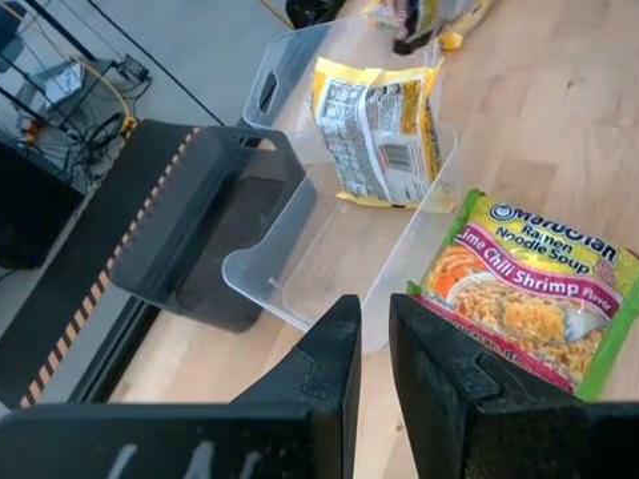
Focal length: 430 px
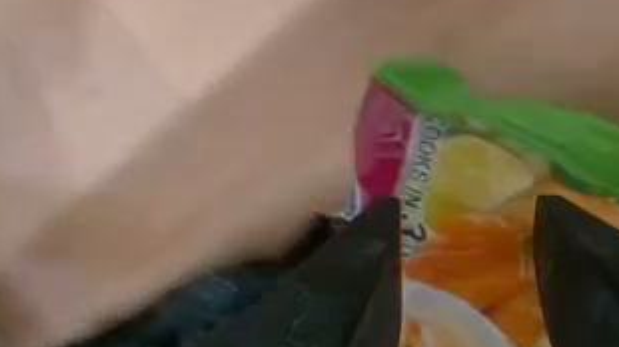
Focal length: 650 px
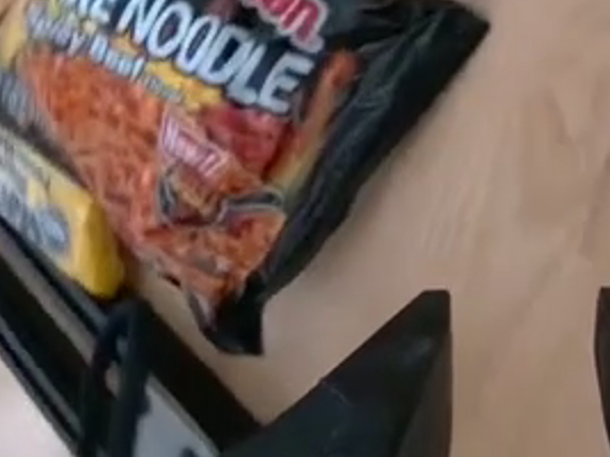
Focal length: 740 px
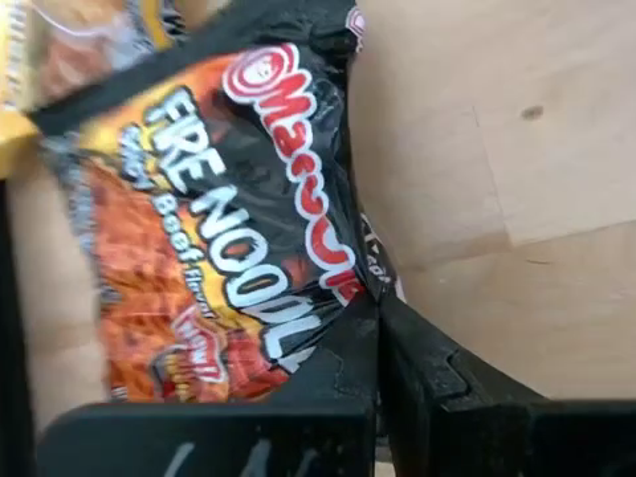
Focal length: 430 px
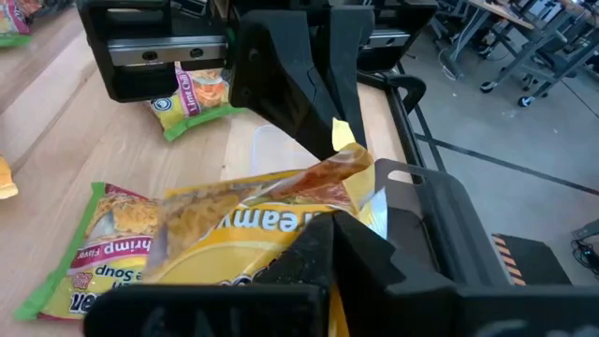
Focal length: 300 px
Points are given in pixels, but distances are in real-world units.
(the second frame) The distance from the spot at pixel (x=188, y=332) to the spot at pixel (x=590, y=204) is 4.2 inches.
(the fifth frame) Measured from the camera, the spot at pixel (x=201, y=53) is 5.5 inches away.
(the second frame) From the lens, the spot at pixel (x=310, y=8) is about 5.5 inches away.
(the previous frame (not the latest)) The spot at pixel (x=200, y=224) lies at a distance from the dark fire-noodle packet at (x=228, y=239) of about 0.4 inches.
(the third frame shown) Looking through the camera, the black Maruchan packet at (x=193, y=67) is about 8.7 inches away.
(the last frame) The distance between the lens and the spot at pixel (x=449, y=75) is 126.0 inches.
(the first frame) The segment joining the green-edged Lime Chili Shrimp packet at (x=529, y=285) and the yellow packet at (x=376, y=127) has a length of 6.4 inches.
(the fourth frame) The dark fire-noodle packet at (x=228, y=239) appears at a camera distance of 4.4 inches.
